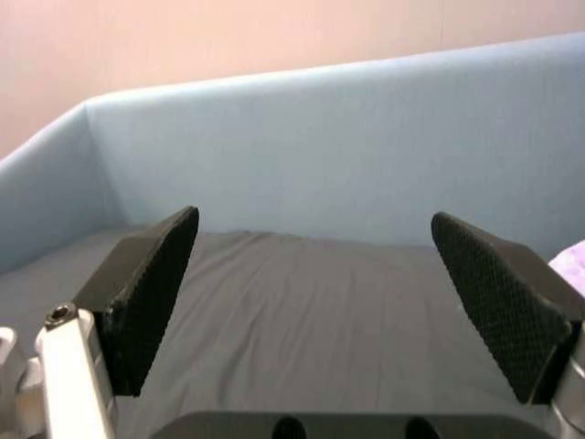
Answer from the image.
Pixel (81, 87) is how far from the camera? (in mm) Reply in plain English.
Pixel (81, 87) lies at roughly 1083 mm from the camera.
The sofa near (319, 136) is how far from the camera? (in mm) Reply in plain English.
The sofa near (319, 136) lies at roughly 674 mm from the camera.
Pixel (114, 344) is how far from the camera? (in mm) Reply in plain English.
Pixel (114, 344) lies at roughly 75 mm from the camera.
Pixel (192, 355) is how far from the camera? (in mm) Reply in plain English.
Pixel (192, 355) lies at roughly 449 mm from the camera.
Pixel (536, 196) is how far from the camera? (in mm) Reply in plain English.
Pixel (536, 196) lies at roughly 543 mm from the camera.
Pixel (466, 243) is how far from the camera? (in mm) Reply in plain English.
Pixel (466, 243) lies at roughly 103 mm from the camera.
